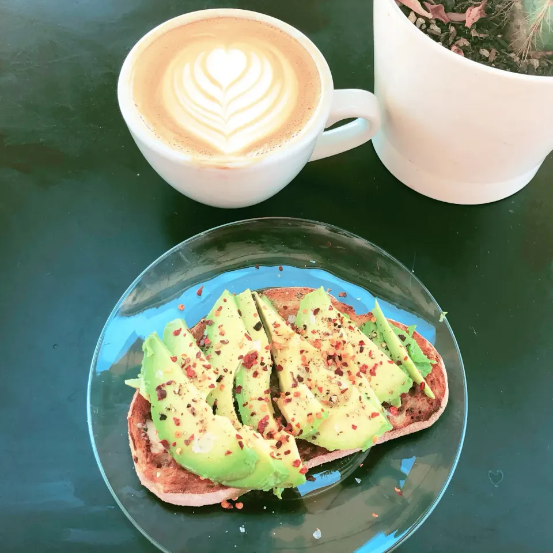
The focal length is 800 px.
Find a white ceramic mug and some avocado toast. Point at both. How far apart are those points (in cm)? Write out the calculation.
White ceramic mug: at (267, 166), depth ~ 36.8 cm
Avocado toast: at (286, 412), depth ~ 36.9 cm
Difference in the image plane ~ 11.4 cm
Depth difference = 36.9 - 36.8 = 0.1 cm
Distance = sqrt(difference in the image plane**2 + depth difference**2) = sqrt(11.4**2 + 0.1**2) = 11.4 cm
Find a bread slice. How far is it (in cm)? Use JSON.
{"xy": [309, 453], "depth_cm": 37.5}
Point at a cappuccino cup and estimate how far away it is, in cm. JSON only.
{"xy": [235, 105], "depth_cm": 38.3}
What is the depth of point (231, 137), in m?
0.38
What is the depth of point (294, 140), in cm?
37.3
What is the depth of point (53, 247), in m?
0.42
